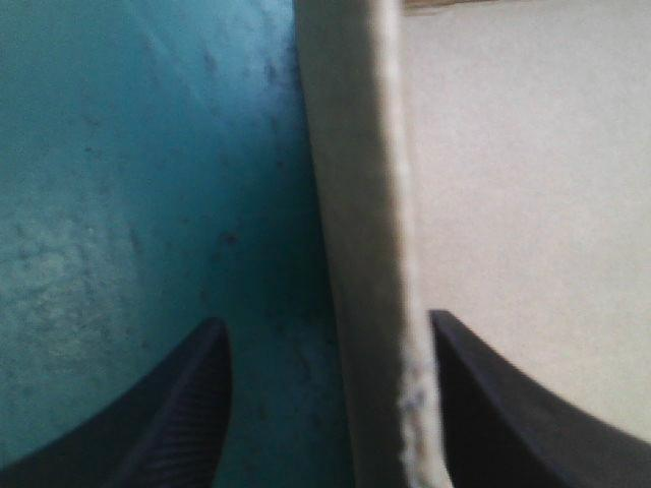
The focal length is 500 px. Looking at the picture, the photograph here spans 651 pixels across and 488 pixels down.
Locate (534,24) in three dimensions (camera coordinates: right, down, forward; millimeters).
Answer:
(59, -54, 141)

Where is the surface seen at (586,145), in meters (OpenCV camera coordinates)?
(0.077, -0.021, 0.148)

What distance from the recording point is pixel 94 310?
15.1cm

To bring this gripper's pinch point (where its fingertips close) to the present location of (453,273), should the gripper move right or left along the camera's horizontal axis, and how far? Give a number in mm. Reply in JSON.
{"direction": "right", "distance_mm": 38}

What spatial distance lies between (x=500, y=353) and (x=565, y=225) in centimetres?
4.4

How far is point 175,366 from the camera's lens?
9.3cm

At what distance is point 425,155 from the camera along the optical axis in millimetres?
145

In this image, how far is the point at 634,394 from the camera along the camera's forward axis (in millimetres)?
164

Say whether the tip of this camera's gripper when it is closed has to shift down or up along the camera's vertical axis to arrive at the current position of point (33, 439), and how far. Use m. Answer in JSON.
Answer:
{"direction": "down", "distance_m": 0.037}

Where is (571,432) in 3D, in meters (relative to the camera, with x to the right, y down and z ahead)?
(0.034, 0.029, 0.069)

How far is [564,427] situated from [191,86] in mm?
117

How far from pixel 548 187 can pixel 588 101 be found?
2.7 centimetres

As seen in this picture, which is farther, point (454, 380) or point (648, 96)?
point (648, 96)

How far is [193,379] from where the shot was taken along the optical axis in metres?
0.090

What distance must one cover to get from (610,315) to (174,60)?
151 millimetres

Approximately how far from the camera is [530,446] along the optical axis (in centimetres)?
6.5

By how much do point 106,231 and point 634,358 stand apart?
0.549ft

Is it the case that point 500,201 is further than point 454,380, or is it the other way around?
point 500,201

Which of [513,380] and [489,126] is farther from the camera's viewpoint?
[489,126]

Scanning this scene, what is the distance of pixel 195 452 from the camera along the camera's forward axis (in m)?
0.091

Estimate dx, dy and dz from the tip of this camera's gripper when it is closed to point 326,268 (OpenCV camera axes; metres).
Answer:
(0.000, -0.017, 0.030)

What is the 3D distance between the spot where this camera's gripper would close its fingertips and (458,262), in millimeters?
54

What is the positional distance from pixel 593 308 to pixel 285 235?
98 millimetres

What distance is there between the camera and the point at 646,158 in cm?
14.9

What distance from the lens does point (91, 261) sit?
14.8 cm
